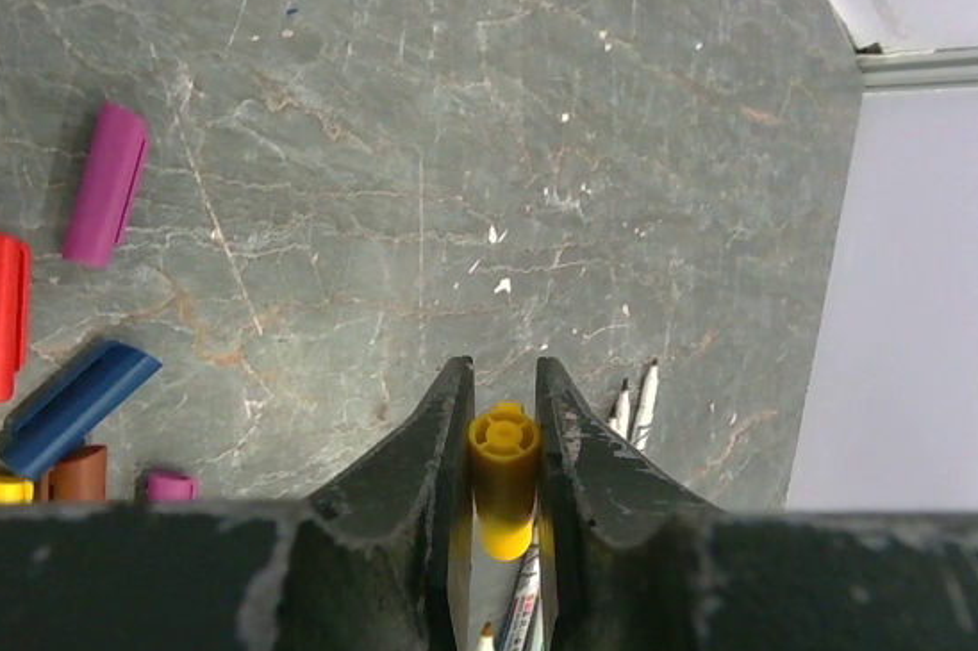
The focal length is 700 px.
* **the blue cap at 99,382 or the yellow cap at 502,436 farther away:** the blue cap
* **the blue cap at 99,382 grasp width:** 1.5 cm
